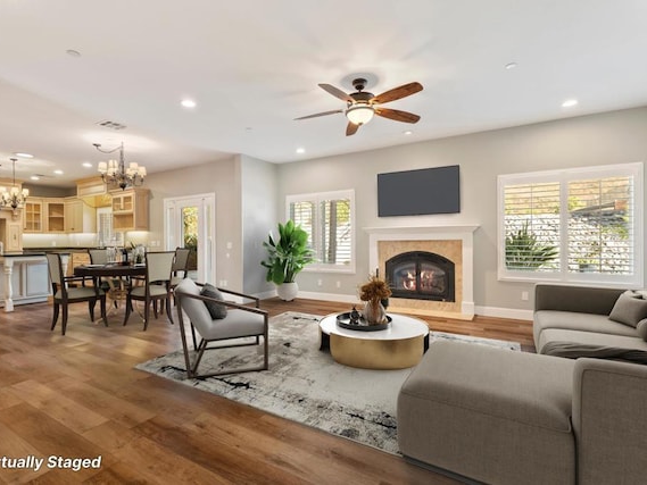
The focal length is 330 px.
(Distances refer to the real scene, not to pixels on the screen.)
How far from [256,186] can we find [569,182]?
17.5 feet

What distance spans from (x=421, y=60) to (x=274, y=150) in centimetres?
363

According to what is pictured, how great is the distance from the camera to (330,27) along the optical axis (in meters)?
2.64

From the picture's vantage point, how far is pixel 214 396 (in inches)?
103

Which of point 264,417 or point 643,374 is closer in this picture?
point 643,374

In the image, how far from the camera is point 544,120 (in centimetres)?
484

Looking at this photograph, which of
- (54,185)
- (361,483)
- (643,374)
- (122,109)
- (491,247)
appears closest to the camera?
(643,374)

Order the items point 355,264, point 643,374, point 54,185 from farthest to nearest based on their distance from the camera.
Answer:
point 54,185, point 355,264, point 643,374

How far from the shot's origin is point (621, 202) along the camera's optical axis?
14.7 ft

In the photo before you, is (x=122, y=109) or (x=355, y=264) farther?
(x=355, y=264)

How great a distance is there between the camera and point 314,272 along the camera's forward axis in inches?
274

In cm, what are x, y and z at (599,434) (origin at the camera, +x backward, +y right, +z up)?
(-142, 117, -81)

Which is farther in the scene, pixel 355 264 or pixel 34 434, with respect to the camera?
pixel 355 264

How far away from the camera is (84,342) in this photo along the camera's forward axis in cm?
395

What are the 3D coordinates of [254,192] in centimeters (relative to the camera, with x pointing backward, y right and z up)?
(-680, -143, 103)

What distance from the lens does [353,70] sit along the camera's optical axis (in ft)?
10.9

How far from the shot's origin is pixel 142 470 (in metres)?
1.78

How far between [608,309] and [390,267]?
3.20 m

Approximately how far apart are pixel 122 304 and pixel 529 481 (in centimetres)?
691

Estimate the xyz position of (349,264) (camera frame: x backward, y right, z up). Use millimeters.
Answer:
(-6534, 512, -423)

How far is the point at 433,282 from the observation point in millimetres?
5715

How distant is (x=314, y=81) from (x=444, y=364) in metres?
2.98

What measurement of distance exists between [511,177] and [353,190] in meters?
2.68
